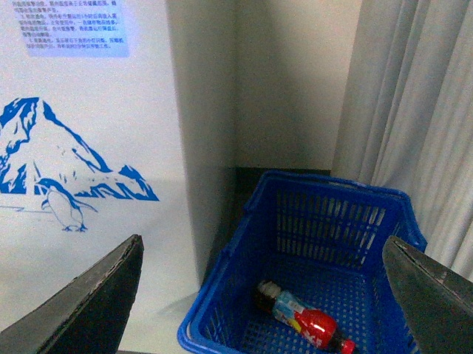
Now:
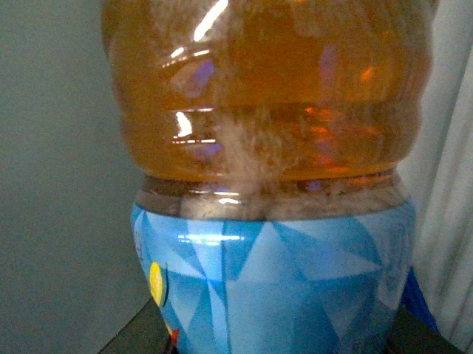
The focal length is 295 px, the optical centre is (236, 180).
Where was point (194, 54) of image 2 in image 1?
out of view
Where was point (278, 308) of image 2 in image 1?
out of view
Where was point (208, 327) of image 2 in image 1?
out of view
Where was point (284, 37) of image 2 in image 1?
out of view
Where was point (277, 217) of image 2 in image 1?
out of view
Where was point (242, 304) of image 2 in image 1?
out of view
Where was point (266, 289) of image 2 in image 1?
out of view
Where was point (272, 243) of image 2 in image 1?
out of view
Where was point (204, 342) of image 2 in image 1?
out of view
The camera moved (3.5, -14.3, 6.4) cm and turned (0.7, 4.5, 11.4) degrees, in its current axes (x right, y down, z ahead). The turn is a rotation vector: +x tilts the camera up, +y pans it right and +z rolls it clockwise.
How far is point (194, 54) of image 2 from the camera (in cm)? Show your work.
In image 1: out of view, so can't triangulate
Estimated depth ≈ 8.2 cm
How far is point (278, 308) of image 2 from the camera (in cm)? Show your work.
In image 1: out of view, so can't triangulate
Estimated depth ≈ 6.1 cm
